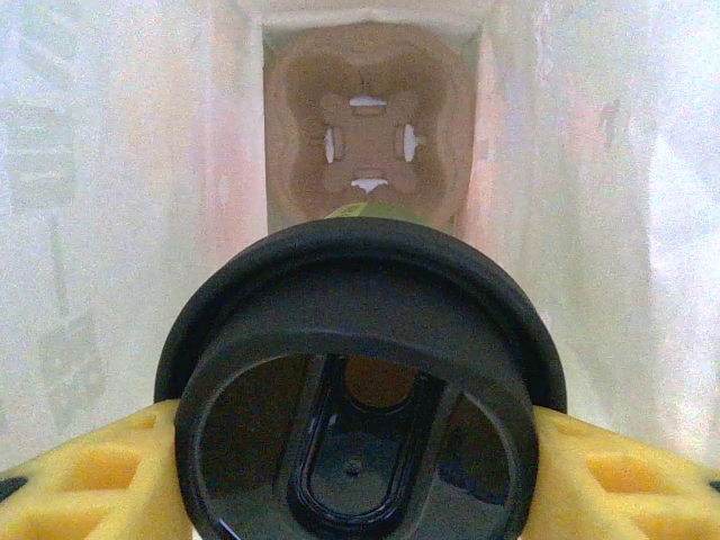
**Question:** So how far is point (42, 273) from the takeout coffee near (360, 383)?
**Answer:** roughly 0.296 m

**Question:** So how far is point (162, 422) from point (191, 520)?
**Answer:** roughly 0.019 m

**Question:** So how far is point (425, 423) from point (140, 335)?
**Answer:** roughly 0.269 m

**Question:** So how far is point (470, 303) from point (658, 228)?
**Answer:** roughly 0.250 m

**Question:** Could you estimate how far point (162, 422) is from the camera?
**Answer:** It's roughly 0.083 m from the lens.

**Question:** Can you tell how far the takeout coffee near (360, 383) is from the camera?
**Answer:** I'd estimate 0.088 m.

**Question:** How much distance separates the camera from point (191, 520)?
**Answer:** Estimated at 0.080 m.

